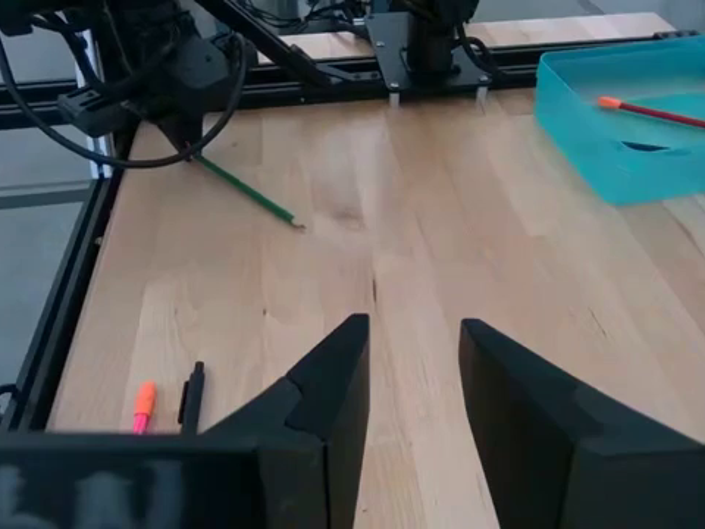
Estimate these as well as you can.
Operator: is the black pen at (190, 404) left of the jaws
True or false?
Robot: true
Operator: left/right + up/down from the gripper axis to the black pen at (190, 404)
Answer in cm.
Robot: It's 12.9 centimetres to the left and 14.4 centimetres down.
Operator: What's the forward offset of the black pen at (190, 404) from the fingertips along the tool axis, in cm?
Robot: 16.8 centimetres from the fingertips.
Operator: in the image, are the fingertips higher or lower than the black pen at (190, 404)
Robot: In the image, the fingertips appear higher than the black pen at (190, 404).
